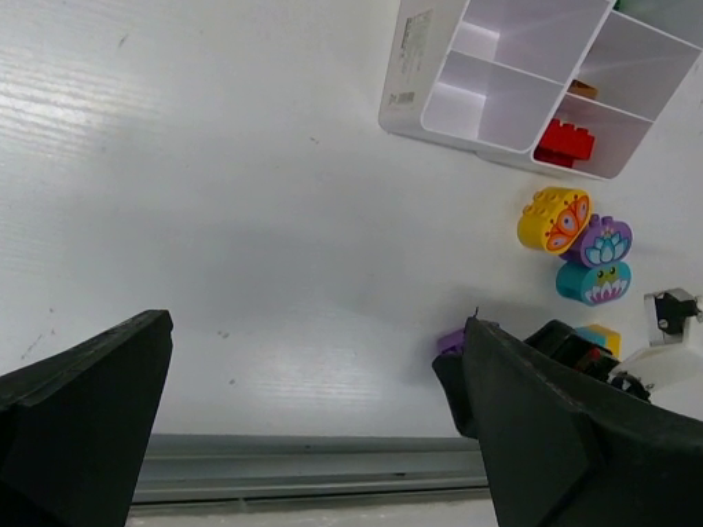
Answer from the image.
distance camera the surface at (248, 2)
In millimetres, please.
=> 364 mm
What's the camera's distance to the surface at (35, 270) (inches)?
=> 13.6 in
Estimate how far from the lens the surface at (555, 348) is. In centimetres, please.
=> 33.5 cm
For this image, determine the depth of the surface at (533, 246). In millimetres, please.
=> 489 mm
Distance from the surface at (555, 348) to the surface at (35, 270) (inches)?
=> 13.2 in
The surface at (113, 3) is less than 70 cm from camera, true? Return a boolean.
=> true
